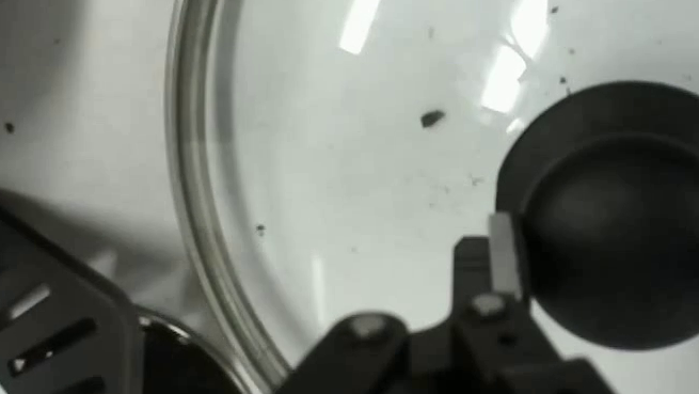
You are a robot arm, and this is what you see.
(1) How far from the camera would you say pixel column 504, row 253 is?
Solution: 5.8 inches.
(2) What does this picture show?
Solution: A robot gripper is next to the round black knob of a clear lid with a metal rim, with a black slotted utensil at the lower left and small dark specks scattered around.
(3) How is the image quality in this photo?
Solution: It is slightly blurry and almost colourless, with bright glare from lights on the glass.
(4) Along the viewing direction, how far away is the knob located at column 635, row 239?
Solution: 6.0 inches.
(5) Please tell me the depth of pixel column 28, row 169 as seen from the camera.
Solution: 10.9 inches.
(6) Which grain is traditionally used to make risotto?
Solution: Short-grain rice, such as arborio
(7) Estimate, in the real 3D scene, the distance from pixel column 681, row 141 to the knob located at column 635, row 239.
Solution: 1.0 inches.
